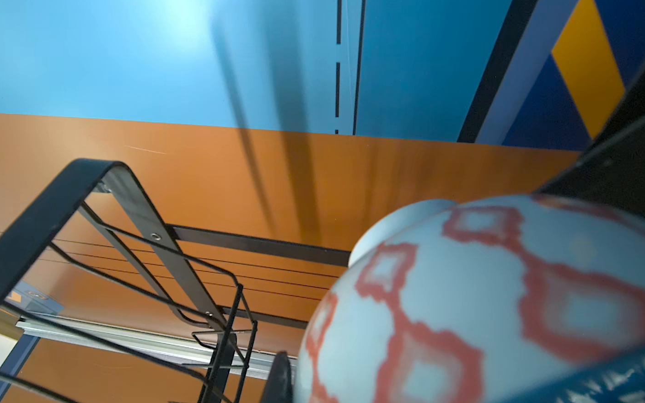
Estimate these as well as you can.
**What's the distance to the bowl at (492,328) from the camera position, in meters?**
The bowl at (492,328) sits about 0.057 m away.

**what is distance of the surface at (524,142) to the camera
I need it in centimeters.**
Looks like 19.3 cm.

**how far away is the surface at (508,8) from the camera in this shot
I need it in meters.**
Its depth is about 0.140 m.

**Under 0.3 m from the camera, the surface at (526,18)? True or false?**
True.

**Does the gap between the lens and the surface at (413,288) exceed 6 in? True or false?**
False.

